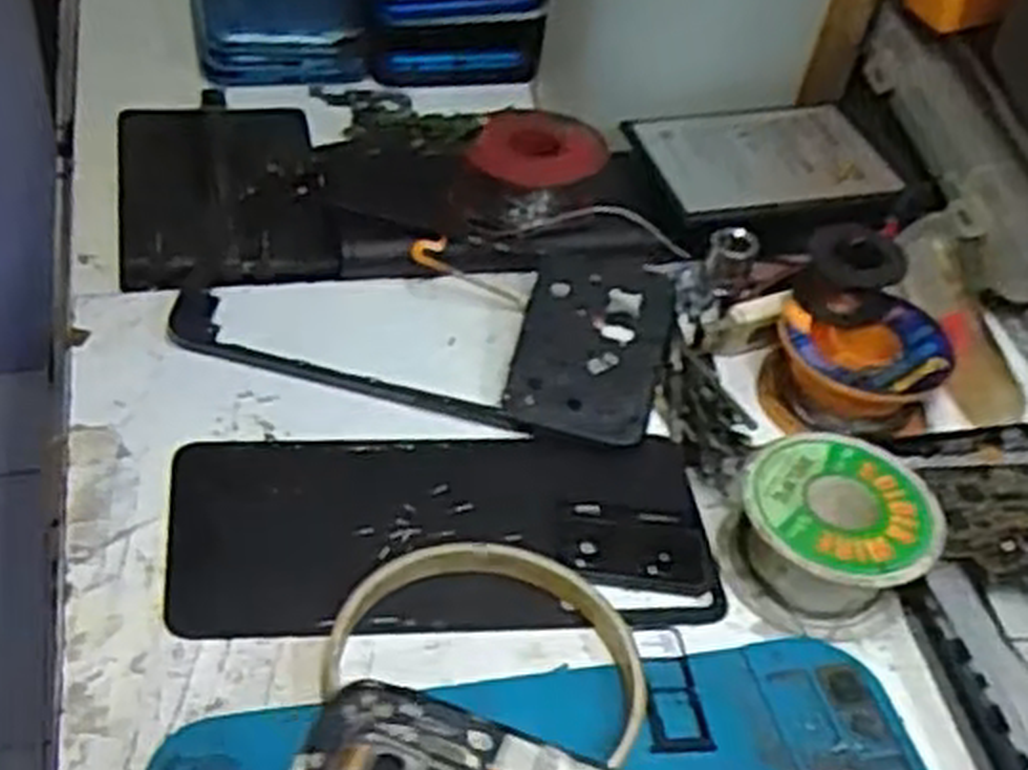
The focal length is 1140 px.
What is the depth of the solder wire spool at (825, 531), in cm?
32.8
